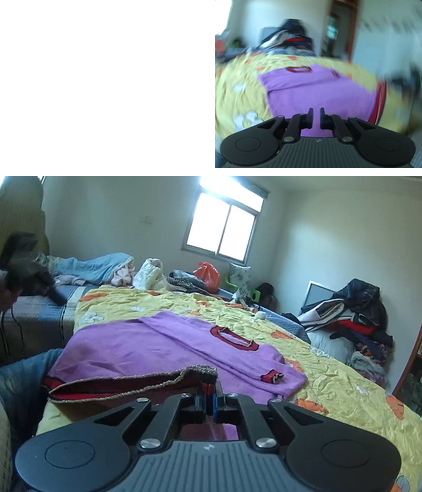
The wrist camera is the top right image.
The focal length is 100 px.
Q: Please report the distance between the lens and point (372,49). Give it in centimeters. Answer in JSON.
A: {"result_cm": 113.6}
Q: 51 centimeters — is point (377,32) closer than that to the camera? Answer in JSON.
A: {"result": false}
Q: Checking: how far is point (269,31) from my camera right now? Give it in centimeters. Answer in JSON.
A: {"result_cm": 213.0}
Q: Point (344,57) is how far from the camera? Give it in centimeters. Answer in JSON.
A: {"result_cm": 208.8}
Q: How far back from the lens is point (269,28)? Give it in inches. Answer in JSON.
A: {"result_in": 82.5}
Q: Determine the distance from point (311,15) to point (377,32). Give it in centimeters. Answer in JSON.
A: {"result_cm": 184.4}
